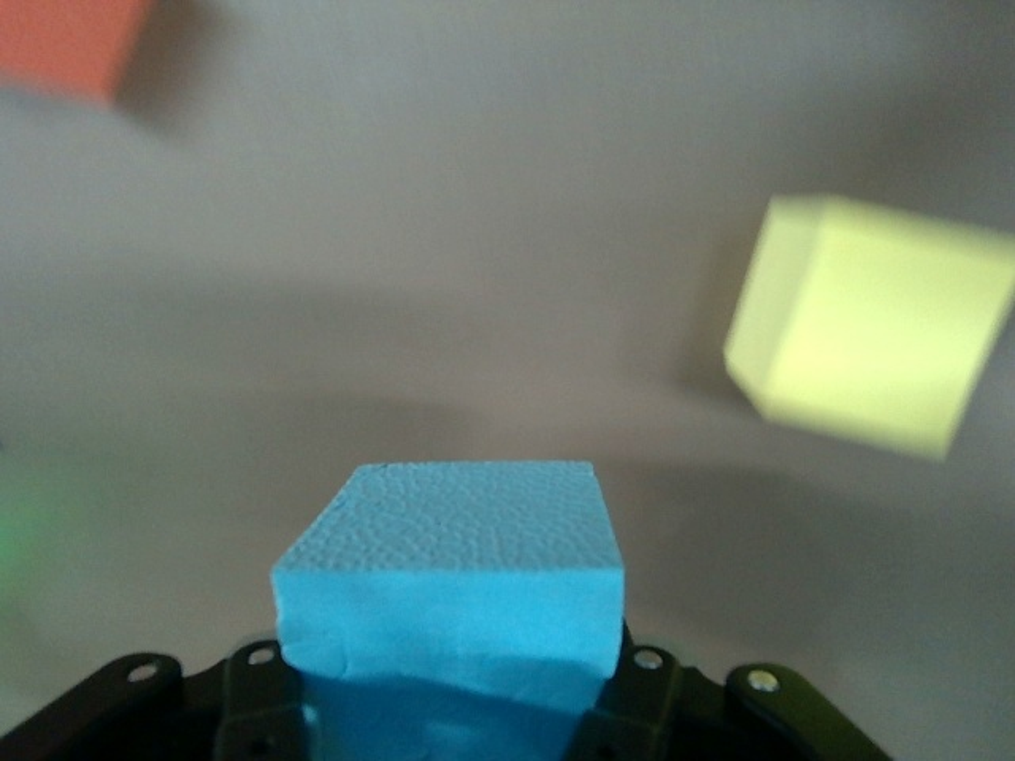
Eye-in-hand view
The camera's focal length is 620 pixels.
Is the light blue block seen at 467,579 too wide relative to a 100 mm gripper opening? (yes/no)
no

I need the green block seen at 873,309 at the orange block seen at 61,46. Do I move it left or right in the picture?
left

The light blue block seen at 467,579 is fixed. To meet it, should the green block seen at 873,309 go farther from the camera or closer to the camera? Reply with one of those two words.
closer

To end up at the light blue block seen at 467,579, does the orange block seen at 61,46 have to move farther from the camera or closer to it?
closer

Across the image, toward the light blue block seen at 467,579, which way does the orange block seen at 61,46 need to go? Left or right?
right

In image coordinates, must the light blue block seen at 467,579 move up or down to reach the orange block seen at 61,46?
up

